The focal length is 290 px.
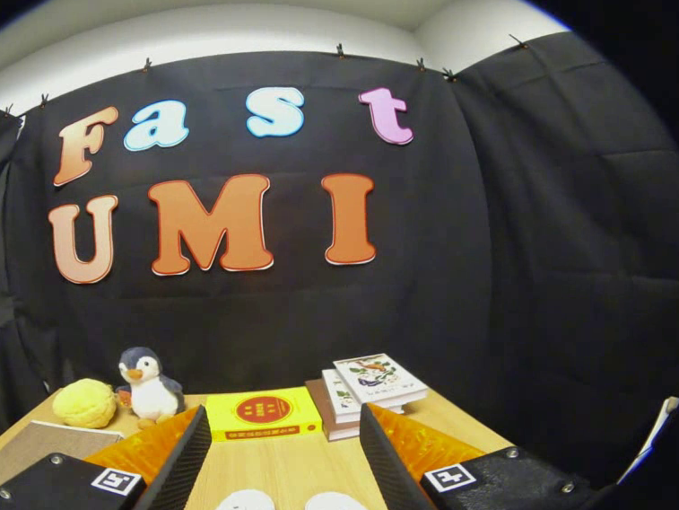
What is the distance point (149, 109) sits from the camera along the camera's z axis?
2.399 ft

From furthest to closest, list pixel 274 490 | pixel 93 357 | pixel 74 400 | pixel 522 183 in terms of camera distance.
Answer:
pixel 522 183 > pixel 93 357 > pixel 74 400 > pixel 274 490

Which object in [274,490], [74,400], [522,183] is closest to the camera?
[274,490]

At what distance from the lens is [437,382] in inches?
37.24

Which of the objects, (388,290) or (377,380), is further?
(388,290)

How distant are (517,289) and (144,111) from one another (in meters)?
1.475

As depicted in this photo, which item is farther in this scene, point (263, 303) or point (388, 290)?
point (388, 290)

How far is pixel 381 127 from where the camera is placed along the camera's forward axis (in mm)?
938

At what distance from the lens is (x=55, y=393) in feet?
1.561

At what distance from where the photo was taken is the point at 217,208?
785 mm

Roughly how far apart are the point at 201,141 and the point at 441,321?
1.026 m

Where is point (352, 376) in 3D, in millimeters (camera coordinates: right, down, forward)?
(37, 312, 615)

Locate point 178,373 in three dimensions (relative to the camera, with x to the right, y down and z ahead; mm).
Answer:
(-483, 411, 734)

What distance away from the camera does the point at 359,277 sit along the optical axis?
2.935 feet

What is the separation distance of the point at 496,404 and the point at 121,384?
4.730 feet

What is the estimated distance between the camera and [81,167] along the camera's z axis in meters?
0.672

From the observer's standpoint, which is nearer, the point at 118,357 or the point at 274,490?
the point at 274,490

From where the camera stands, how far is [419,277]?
946 mm

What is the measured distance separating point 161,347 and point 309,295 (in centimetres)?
49.6

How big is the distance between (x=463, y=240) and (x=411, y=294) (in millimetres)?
293

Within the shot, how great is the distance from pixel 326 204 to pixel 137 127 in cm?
69.9

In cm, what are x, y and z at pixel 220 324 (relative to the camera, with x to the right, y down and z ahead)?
(-34.3, 22.9, 77.9)

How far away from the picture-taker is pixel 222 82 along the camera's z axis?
79.6cm
